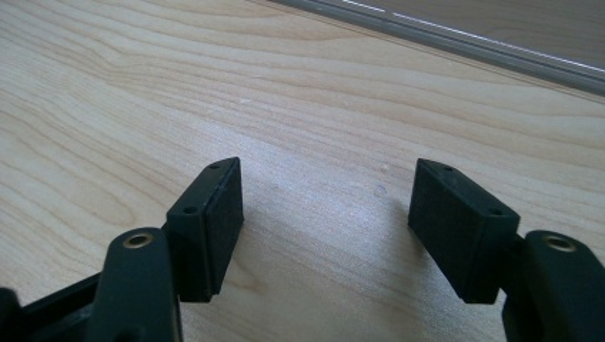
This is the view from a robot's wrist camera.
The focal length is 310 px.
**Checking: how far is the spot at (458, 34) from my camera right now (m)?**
0.153

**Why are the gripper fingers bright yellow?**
They're black, not yellow.

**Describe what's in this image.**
Two black gripper fingers are held apart over a light wood-grain surface with nothing between them, and a grey strip runs across the top right.

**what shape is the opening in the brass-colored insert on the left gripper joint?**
round

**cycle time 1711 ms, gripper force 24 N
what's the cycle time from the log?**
The cycle time is 1711 ms.

